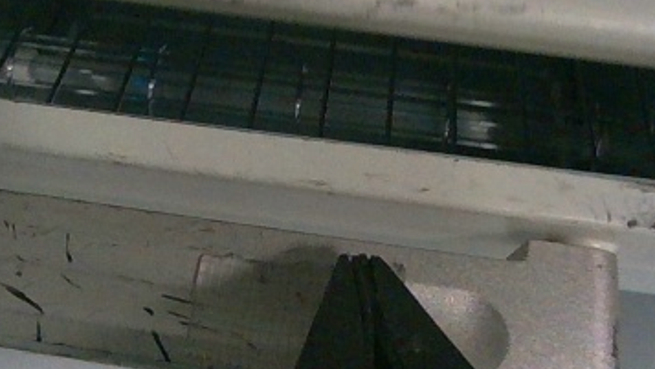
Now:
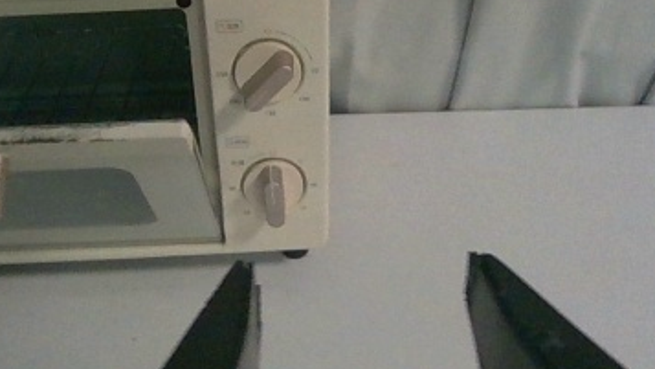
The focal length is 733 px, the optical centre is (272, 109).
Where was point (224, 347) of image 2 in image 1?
on the gripper
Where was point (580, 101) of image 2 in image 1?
out of view
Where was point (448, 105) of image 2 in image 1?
out of view
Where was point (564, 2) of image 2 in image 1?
out of view
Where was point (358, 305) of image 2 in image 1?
out of view
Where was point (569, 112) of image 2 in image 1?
out of view
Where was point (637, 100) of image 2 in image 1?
out of view
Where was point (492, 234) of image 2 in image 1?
out of view
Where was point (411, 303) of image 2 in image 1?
out of view
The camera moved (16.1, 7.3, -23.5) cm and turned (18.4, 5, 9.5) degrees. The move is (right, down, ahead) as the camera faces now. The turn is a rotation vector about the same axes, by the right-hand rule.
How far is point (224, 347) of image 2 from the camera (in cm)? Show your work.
Match in image 1: it moves with the camera, so can't triangulate
Estimated depth ≈ 8.0 cm
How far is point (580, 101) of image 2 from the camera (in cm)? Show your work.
Match in image 1: out of view, so can't triangulate
Estimated depth ≈ 63.1 cm
